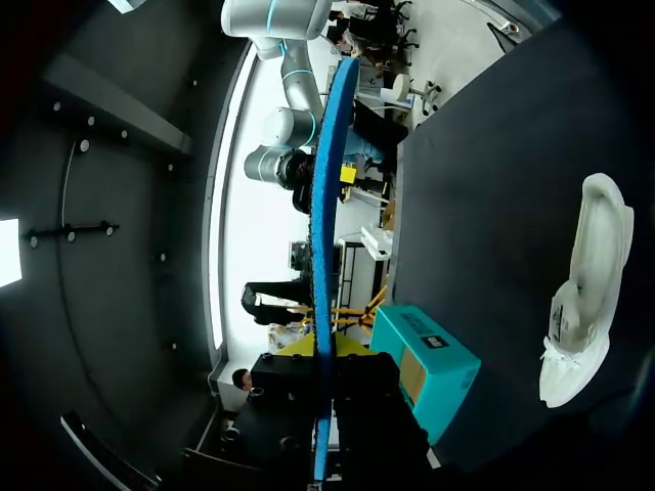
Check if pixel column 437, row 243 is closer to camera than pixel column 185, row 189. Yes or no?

Yes

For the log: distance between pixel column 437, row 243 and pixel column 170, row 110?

About 3.62 m apart.

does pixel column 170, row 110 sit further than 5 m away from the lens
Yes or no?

No

